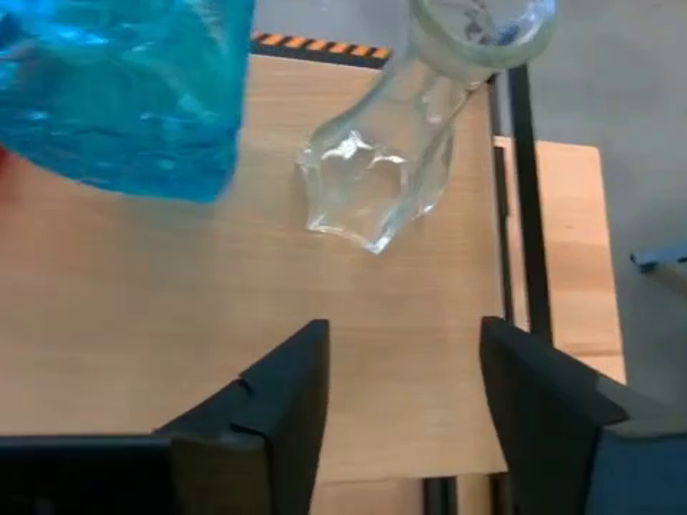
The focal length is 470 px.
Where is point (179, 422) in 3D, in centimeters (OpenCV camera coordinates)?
(-2.2, 2.2, 6.2)

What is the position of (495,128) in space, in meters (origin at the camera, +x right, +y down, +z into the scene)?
(0.080, -0.068, 0.239)

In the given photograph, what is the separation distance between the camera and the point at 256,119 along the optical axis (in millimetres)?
220

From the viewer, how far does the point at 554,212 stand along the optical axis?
41.1 cm

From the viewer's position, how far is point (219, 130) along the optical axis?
12.7 centimetres

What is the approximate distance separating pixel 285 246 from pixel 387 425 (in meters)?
0.091

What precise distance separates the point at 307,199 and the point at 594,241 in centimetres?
31.6

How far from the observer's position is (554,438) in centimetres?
7.1

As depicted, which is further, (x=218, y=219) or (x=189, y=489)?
(x=218, y=219)

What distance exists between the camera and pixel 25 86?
0.114 m

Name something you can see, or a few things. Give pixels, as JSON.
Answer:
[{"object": "clear vase", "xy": [390, 158]}]

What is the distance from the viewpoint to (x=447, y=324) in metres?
0.217

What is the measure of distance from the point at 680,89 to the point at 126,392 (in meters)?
2.073

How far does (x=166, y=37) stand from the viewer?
0.374 ft

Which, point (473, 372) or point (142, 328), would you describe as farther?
point (473, 372)

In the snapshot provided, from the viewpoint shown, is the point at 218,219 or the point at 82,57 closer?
the point at 82,57

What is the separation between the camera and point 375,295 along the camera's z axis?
21.4 cm

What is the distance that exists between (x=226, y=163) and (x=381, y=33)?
1.443 m
